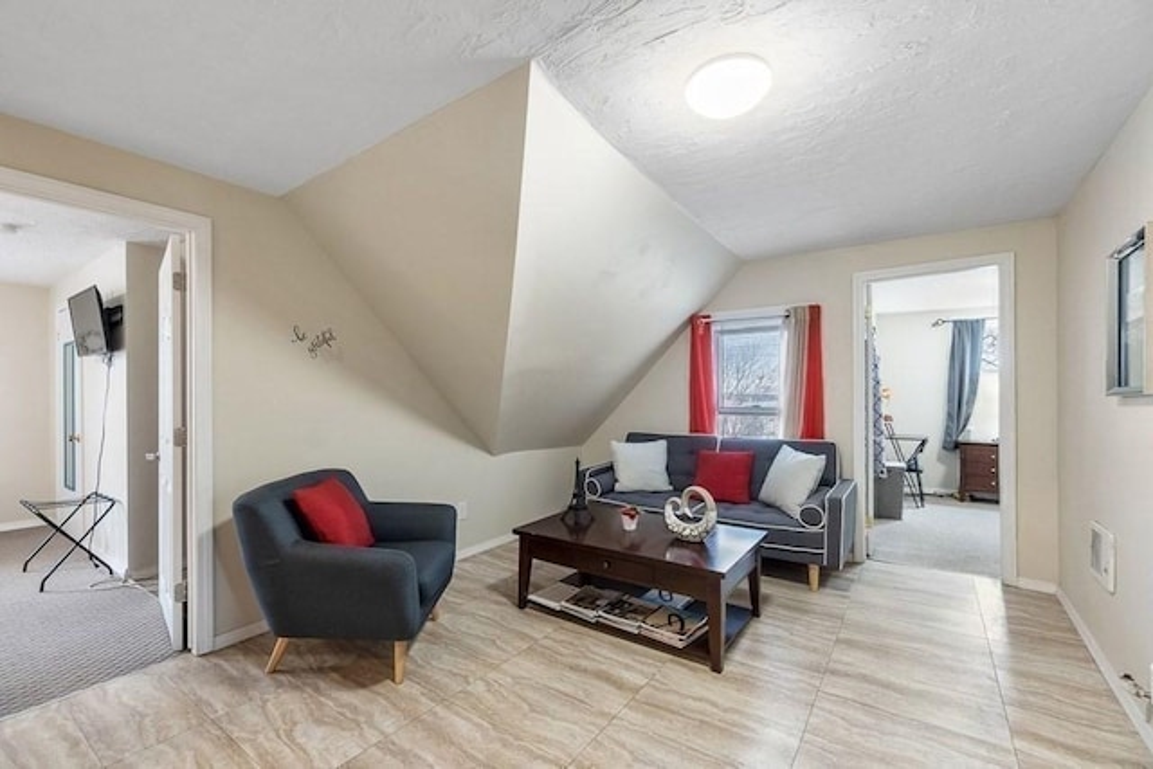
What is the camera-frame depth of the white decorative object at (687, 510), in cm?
272.7
